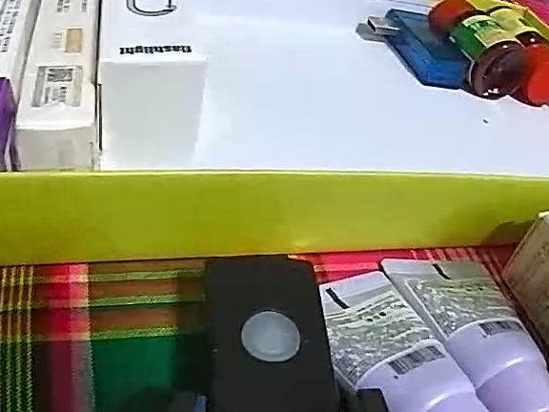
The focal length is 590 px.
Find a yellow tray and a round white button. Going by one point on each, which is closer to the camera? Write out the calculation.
Yellow tray: pixel (286, 232), depth: about 16.4 cm
Round white button: pixel (271, 336), depth: about 12.3 cm
Compare the depths: 12.3 < 16.4
Closer to the camera: round white button
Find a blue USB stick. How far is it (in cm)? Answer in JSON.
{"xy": [417, 51], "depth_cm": 25.8}
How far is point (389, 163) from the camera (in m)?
0.21
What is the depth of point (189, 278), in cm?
16.0
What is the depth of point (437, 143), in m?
0.23
